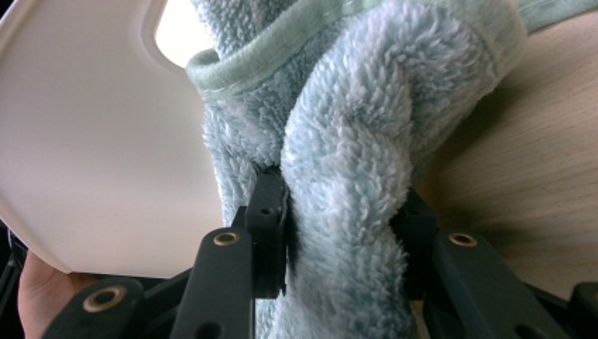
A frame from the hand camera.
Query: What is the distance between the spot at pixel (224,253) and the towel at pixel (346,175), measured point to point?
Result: Close to 3.1 cm.
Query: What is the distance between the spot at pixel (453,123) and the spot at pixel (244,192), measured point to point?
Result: Close to 6.2 cm.
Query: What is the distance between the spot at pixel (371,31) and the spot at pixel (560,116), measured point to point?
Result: Close to 6.4 cm.
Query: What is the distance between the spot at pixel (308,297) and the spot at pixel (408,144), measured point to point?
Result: Close to 4.4 cm.
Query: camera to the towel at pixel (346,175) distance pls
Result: Roughly 6.7 cm.
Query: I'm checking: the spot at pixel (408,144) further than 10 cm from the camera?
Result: Nope.
